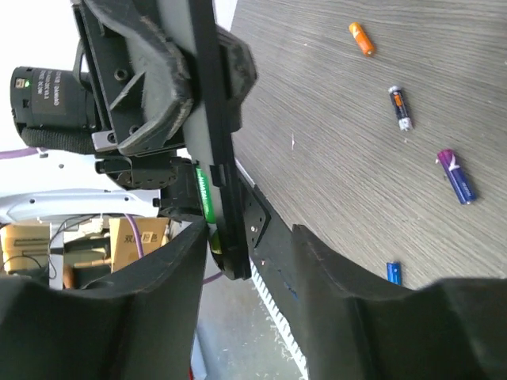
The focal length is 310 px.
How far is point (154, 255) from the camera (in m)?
0.098
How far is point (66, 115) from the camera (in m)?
0.220
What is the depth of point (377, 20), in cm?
30.0
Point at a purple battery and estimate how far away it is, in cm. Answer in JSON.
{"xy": [463, 190], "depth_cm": 22.1}
